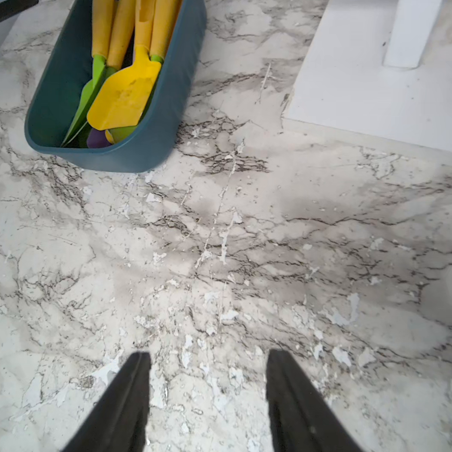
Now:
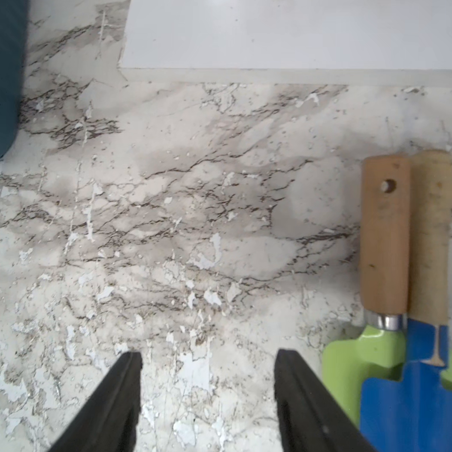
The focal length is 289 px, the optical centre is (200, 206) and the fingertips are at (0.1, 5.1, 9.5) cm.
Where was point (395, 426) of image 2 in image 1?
out of view
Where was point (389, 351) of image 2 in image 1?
out of view
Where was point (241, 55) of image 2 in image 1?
[413, 131]
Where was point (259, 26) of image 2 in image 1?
[438, 108]
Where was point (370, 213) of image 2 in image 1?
out of view
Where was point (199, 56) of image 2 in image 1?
[367, 123]
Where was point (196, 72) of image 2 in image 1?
[360, 136]
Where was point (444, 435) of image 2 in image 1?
out of view
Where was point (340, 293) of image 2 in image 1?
out of view
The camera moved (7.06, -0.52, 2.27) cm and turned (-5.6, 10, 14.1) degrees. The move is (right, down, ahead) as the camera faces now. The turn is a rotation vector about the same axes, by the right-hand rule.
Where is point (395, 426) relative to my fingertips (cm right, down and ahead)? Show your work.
In image 1: out of view, so can't triangulate
Estimated depth ~ 15.1 cm
Right of the camera ~ 10.2 cm
Down from the camera ~ 10.7 cm
From the fingertips = (right, down, depth) - fingertips = (10.2, 10.7, 15.1) - (0.1, 5.1, 9.5) = (10.1, 5.6, 5.6) cm
Is that point where the fingertips would close? no
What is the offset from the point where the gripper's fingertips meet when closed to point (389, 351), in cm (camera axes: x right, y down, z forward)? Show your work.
In image 1: out of view, so can't triangulate
Estimated depth ~ 16.0 cm
Right of the camera ~ 10.5 cm
Down from the camera ~ 7.5 cm
From the fingertips = (right, down, depth) - fingertips = (10.5, 7.5, 16.0) - (0.1, 5.1, 9.5) = (10.4, 2.4, 6.5) cm
Is that point where the fingertips would close? no
